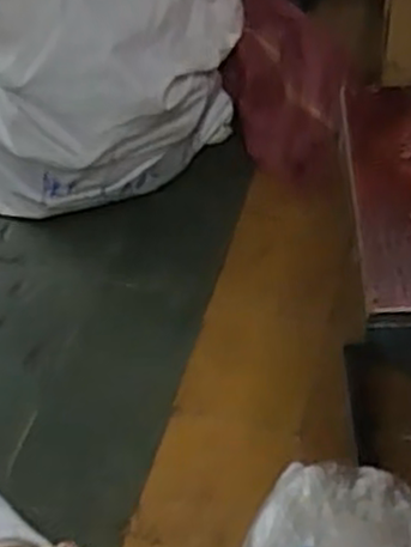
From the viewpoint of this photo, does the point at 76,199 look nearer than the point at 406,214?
No

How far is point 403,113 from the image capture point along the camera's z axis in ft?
2.948

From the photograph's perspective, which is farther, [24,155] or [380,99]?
[24,155]

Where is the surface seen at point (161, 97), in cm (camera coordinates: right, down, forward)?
(-7.1, -28.7, 140.3)

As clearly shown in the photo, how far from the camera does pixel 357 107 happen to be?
0.903 meters

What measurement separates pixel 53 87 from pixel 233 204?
0.402 metres

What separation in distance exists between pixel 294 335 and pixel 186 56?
1.646 feet

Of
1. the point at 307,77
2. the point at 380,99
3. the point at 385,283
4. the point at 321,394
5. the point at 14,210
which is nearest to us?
the point at 385,283

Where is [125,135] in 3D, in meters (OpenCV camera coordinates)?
(-0.133, -0.230, 1.442)

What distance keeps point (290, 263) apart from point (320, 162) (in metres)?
0.185

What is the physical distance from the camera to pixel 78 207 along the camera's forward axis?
1577 millimetres

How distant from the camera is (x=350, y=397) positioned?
136.2cm

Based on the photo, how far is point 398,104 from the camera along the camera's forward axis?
0.907 meters

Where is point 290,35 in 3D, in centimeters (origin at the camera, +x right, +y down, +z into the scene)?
(18.2, -51.0, 182.5)

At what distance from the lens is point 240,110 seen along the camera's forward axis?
66.60 inches

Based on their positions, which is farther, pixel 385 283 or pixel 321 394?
pixel 321 394

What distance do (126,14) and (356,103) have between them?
25.46 inches

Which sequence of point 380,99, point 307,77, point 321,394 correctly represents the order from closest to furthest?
point 380,99
point 321,394
point 307,77

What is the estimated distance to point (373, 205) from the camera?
32.98 inches

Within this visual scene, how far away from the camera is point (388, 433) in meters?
1.297

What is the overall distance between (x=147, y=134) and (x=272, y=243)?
292 mm

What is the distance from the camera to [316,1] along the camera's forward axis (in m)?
1.961

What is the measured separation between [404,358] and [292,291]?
0.859ft
